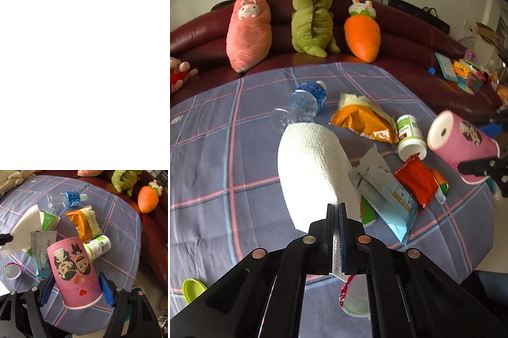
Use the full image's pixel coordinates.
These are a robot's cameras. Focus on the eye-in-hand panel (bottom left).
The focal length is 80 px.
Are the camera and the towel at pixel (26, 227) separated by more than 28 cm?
Nope.

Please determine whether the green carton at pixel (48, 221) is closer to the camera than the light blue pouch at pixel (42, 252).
Nope.

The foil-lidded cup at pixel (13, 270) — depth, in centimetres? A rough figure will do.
Approximately 18 cm.

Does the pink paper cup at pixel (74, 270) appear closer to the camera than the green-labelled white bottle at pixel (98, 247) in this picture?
Yep.

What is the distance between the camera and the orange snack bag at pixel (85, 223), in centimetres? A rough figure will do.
Approximately 22 cm.

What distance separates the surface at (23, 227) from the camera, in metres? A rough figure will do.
Approximately 0.14 m.

